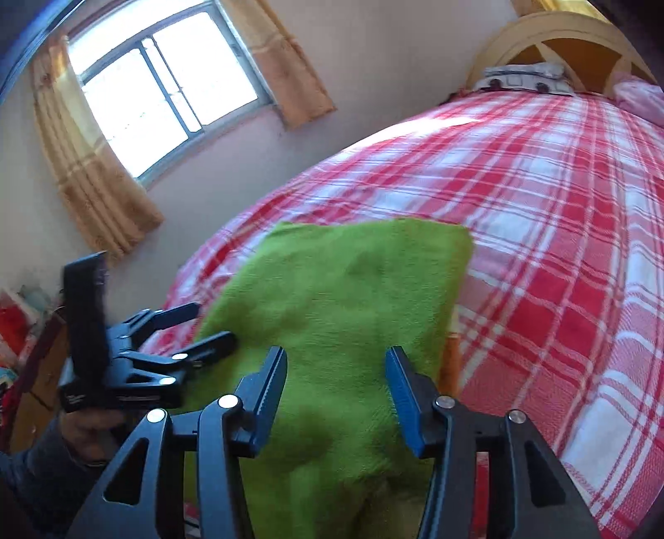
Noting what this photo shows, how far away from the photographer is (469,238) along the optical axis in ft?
0.538

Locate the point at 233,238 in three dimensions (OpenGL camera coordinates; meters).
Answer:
(-0.190, 0.090, -0.457)

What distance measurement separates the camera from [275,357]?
0.105m

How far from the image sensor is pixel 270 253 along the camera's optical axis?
23.5 cm

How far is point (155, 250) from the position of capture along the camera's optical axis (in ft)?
3.745

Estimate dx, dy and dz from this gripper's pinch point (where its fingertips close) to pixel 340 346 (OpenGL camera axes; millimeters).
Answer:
(3, 4, -7)

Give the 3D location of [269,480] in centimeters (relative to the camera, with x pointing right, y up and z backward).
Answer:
(-3.2, -9.9, -9.9)

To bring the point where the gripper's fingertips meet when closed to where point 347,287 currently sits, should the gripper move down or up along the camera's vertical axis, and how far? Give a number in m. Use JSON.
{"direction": "up", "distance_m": 0.036}

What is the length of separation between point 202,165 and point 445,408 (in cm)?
147.3

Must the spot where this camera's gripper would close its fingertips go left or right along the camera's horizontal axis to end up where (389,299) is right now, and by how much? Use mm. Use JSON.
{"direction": "right", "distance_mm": 31}

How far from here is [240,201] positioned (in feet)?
4.339

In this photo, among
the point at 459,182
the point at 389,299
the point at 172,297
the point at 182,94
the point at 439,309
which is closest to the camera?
the point at 439,309

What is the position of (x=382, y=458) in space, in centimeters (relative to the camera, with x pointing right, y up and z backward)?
(1.9, -6.7, -8.2)

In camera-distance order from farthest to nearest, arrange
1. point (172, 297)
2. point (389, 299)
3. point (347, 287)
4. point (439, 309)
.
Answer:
1. point (172, 297)
2. point (347, 287)
3. point (389, 299)
4. point (439, 309)

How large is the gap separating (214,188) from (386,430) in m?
1.441

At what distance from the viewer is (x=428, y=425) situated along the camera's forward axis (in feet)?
0.225

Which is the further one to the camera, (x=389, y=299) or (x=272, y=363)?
(x=389, y=299)

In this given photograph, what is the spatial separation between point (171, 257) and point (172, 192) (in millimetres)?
362

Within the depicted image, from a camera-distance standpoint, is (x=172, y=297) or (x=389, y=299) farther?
(x=172, y=297)

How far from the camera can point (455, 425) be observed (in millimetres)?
63

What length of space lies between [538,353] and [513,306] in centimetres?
4.1

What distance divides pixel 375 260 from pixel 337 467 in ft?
0.425

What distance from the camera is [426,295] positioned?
0.132 meters

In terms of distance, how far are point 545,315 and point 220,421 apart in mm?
189

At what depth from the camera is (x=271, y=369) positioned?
0.097 m

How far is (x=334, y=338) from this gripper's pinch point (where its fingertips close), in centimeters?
1.4

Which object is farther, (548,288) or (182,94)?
(182,94)
